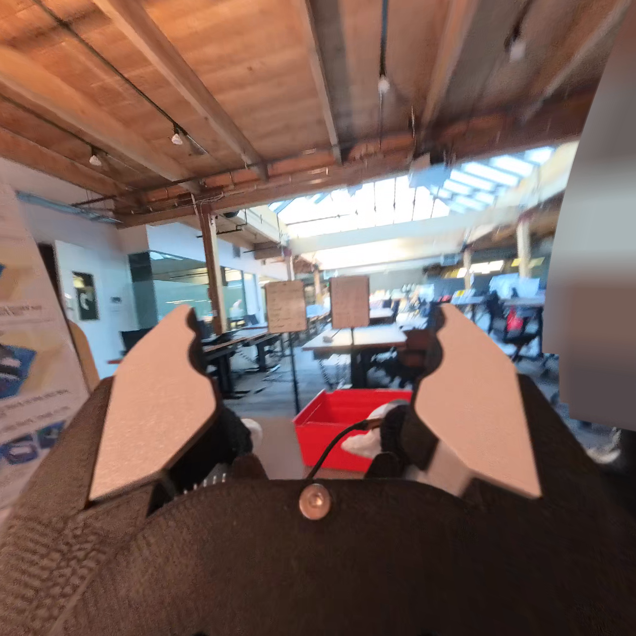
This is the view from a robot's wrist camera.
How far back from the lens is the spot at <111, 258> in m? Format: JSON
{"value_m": 4.94}

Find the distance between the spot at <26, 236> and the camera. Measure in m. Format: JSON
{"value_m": 0.38}

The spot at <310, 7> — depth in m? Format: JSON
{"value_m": 2.00}

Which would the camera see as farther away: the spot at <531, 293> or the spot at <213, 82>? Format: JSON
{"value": "spot at <531, 293>"}

